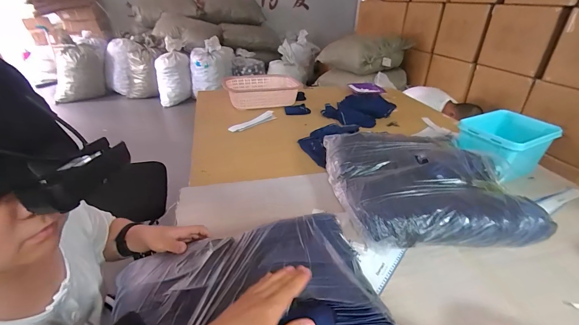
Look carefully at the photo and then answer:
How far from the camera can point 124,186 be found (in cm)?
159.3

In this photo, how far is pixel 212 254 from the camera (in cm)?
48.5

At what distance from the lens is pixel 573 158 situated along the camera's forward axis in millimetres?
1976

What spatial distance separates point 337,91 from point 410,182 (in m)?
1.128

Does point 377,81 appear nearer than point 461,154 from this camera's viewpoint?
No

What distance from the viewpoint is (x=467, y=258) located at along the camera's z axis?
0.642 meters

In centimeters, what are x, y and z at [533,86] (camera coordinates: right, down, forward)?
(174.6, -54.5, 210.4)

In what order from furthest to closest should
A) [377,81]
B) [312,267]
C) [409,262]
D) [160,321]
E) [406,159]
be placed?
[377,81]
[406,159]
[409,262]
[312,267]
[160,321]

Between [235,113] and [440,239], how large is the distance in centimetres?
105.2

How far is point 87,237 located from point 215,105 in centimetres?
97.2

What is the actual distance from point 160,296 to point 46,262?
0.169 metres

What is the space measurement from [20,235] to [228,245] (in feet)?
0.904

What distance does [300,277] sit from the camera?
15.57 inches

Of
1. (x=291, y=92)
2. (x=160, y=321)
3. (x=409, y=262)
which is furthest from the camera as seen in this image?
(x=291, y=92)

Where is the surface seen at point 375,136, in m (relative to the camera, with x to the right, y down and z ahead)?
(0.259, -0.080, 0.897)

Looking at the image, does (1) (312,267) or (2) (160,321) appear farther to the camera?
(1) (312,267)

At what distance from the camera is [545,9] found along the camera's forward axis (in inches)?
77.82

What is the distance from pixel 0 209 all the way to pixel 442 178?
31.32 inches

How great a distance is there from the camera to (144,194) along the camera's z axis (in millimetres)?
1609

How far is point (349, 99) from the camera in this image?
1474mm

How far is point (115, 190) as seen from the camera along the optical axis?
1.581 metres

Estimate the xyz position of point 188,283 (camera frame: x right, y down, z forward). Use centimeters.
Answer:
(-14.8, 17.7, 44.1)

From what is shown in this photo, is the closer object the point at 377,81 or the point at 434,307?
the point at 434,307
